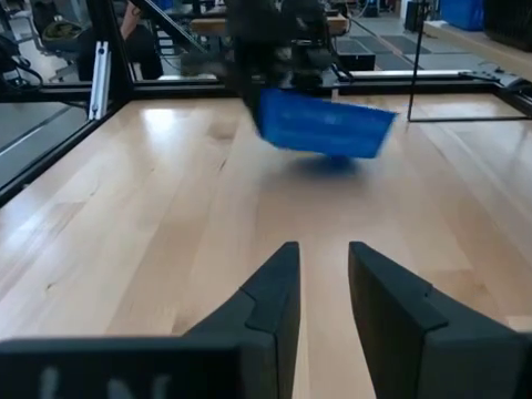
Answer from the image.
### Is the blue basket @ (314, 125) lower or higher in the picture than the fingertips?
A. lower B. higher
B. higher

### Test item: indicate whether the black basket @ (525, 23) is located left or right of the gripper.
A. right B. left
A. right

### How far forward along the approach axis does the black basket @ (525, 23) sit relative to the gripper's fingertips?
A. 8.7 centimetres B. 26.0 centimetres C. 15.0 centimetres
B. 26.0 centimetres

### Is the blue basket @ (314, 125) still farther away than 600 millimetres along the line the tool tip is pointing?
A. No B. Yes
A. No

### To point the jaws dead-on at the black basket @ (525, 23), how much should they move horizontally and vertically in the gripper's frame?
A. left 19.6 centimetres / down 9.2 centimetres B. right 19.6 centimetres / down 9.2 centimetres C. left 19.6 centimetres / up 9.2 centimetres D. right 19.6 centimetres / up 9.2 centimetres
D. right 19.6 centimetres / up 9.2 centimetres

